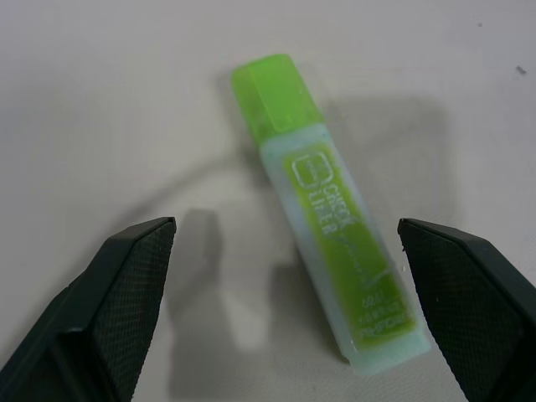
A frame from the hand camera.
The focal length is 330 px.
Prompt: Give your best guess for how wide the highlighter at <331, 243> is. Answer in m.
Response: 0.024 meters.

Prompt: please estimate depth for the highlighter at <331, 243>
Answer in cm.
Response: 9.8 centimeters.

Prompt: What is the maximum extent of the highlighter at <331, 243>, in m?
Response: 0.106 meters.

